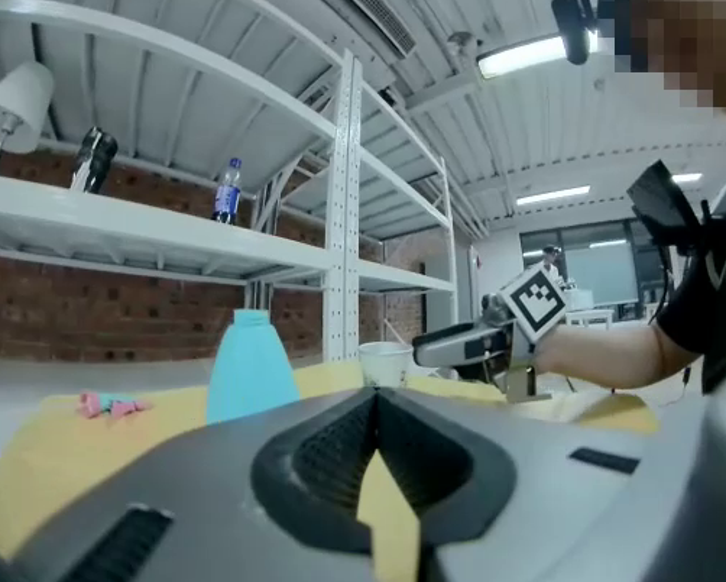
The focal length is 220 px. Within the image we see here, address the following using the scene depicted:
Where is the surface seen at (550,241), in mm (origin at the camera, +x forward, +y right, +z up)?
(3694, 4021, 1055)

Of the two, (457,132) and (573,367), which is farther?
(457,132)

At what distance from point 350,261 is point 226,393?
512 millimetres

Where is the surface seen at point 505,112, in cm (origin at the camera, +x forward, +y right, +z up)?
(157.5, 144.0, 184.4)

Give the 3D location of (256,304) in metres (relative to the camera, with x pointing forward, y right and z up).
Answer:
(0.940, -0.478, -0.064)

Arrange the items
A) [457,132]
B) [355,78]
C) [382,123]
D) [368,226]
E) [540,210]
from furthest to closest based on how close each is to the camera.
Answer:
[540,210] > [457,132] > [368,226] > [382,123] > [355,78]

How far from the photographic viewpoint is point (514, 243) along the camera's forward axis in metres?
4.09

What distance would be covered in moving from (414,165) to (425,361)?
56.32 inches

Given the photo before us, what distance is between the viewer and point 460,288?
2056 mm

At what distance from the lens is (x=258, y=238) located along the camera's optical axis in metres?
0.41

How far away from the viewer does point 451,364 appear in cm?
23.5

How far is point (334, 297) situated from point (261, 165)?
0.64 metres

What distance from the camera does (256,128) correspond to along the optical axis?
1.839ft

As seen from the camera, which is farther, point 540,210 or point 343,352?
point 540,210

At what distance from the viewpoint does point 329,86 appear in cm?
118.8

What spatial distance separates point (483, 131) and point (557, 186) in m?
2.04

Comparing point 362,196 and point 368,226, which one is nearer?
point 362,196

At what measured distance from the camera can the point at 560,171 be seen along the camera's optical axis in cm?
210.8

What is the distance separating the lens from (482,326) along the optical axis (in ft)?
0.82

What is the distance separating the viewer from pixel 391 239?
1641 mm

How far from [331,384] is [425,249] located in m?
2.45

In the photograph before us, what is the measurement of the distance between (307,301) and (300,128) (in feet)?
2.93

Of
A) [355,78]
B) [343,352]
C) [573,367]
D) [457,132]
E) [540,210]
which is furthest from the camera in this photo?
[540,210]
